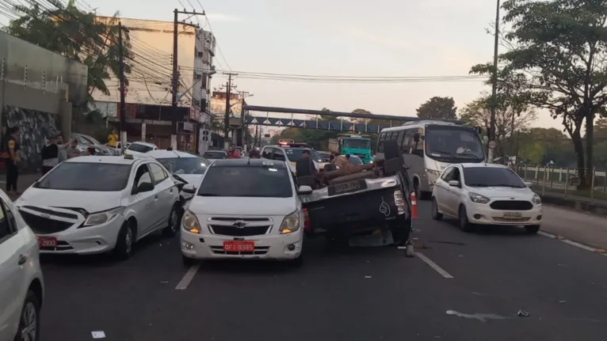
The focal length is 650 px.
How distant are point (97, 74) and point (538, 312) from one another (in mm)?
47062

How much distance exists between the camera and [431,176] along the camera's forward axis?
2342 centimetres

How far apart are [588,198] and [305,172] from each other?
44.6 feet

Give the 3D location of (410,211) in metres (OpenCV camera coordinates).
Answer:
(1.85, 0.71, 11.30)

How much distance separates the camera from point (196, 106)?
7181 cm

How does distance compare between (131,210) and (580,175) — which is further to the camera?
(580,175)

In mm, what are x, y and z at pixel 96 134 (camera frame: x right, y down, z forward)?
(-15743, -2709, 49531)

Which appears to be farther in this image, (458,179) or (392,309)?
(458,179)

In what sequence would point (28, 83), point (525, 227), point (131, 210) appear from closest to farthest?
point (131, 210), point (525, 227), point (28, 83)

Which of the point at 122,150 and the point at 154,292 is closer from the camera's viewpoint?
the point at 154,292

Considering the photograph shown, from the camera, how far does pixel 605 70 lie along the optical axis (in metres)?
26.0

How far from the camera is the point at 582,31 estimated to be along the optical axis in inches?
1002

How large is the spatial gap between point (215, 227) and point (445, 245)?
5506 mm

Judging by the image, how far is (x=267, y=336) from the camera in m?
6.31

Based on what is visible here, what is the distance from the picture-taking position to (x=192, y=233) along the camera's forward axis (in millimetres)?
9312

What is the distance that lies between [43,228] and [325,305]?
4.35m

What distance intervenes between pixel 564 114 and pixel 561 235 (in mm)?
14579

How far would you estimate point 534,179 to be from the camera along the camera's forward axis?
32469 mm

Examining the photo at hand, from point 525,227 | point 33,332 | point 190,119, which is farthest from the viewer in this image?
point 190,119

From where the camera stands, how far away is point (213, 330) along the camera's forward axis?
6492mm

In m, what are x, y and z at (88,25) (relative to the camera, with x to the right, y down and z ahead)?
(-15.32, -10.33, 46.44)

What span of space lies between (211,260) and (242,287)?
185 centimetres

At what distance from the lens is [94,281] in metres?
8.76
